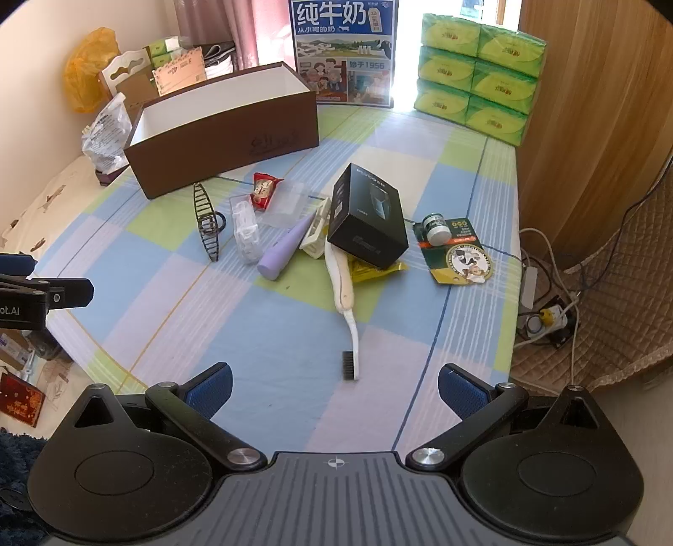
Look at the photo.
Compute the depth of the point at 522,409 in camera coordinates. 7.5 cm.
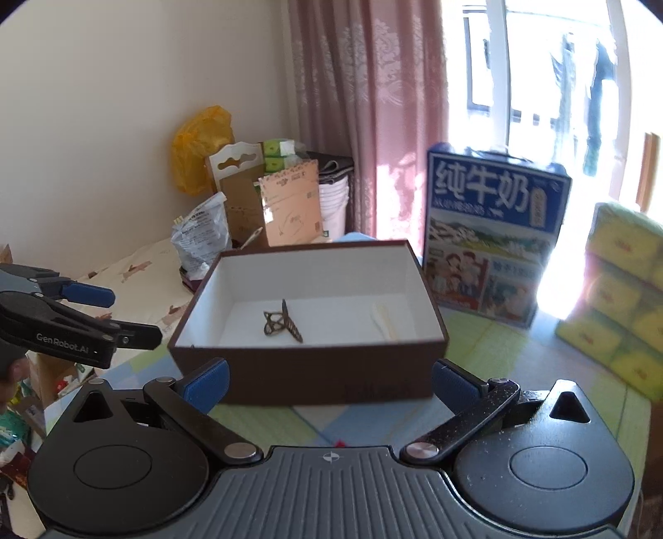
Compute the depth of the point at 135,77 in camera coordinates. 114.3 cm.
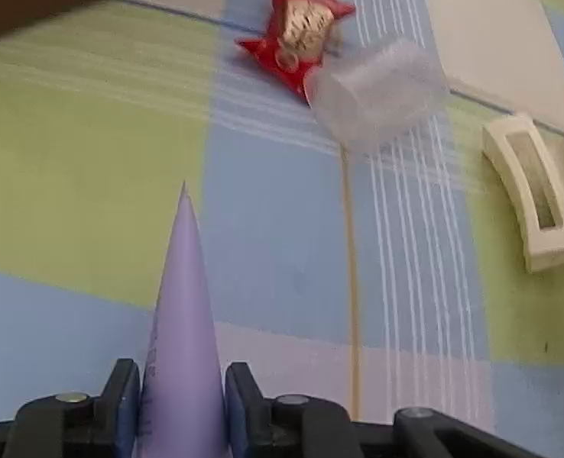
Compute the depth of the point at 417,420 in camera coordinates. 9.7 cm.
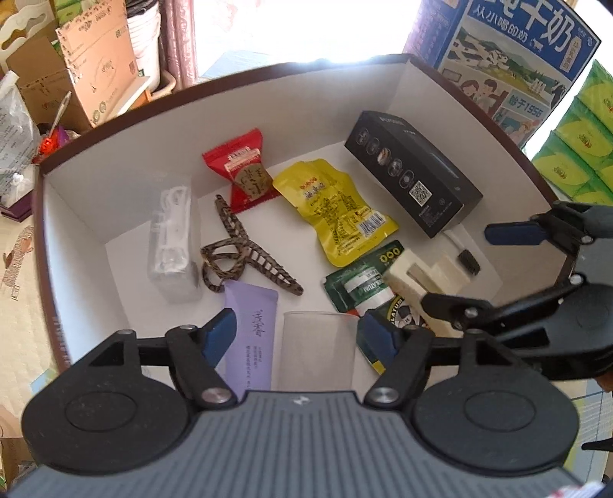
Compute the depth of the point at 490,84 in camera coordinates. 24.1 cm.
